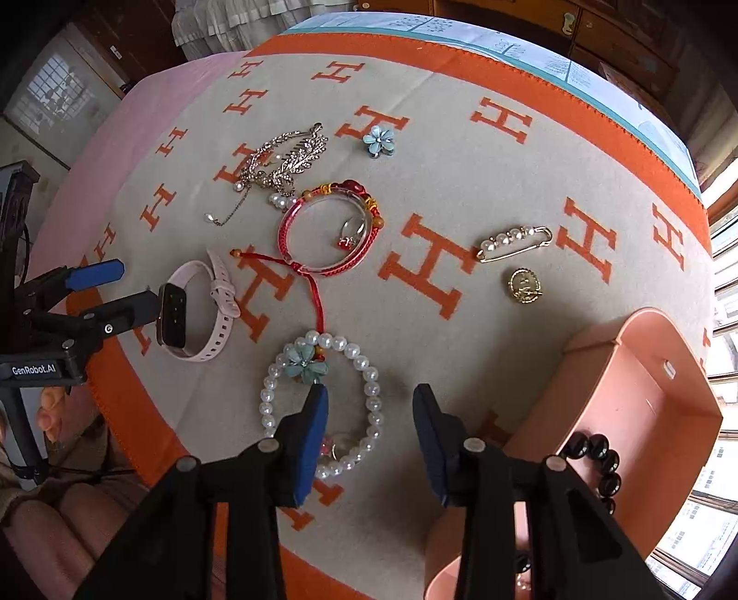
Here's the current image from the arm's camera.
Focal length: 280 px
Of the spot at pixel (196, 484) and the spot at pixel (565, 197), the one farther from the camera is the spot at pixel (565, 197).
The estimated depth of the spot at pixel (238, 135) from the camera is 20.4 cm.
From the lens, the spot at pixel (432, 321) is about 14.3 cm away.
In this image, the depth of the spot at pixel (289, 320) is roughly 15.5 cm.
In camera coordinates, the spot at pixel (403, 233) has a depth of 15.5 cm.
The camera is separated from the spot at pixel (533, 385) by 12.8 cm.
The spot at pixel (533, 385) and the spot at pixel (565, 197) sit about 12.7 cm from each other.
